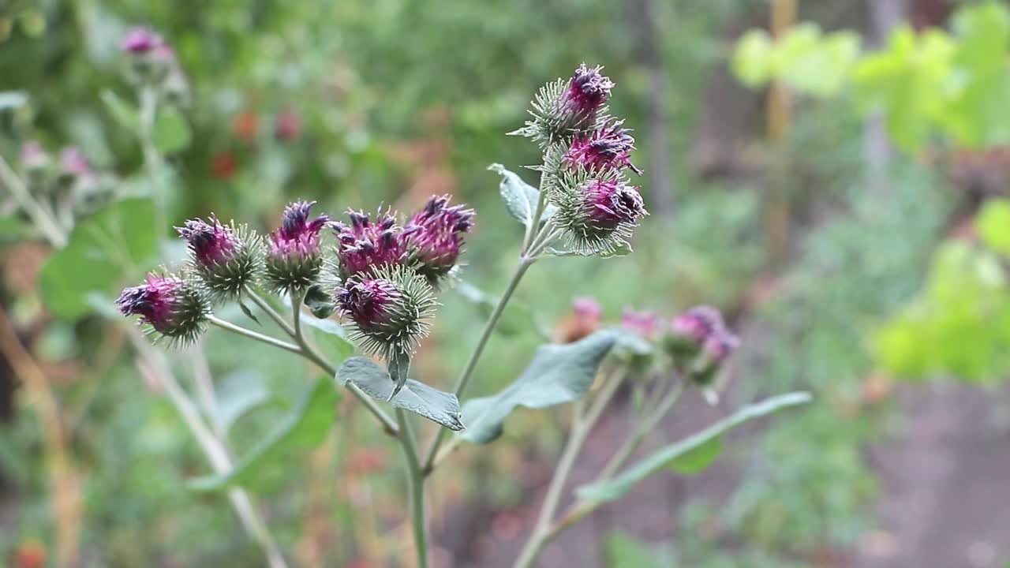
The plant stem seen at (480,352) has a depth from the camera of 33.8 cm.
Going straight from the large green leaf seen at (686,449) to the spiny flower bur seen at (387,309) covers 12.3 cm.
Between the spiny flower bur seen at (387,309) and the spot at pixel (687,355), the greater distance from the camera belongs to the spot at pixel (687,355).
Of the pair the flower cluster seen at (586,162) and the large green leaf seen at (686,449), the one farther out is the large green leaf.
The distance from the camera to the spot at pixel (243,246) is 33.5 cm.
The spot at pixel (593,183) lies at roughly 32.7 cm from the camera.
The distance from the camera to the spot at pixel (588,162) comes out to 32.9 cm.
The plant stem seen at (480,352) and the flower cluster seen at (586,162) are 5.5 cm apart.
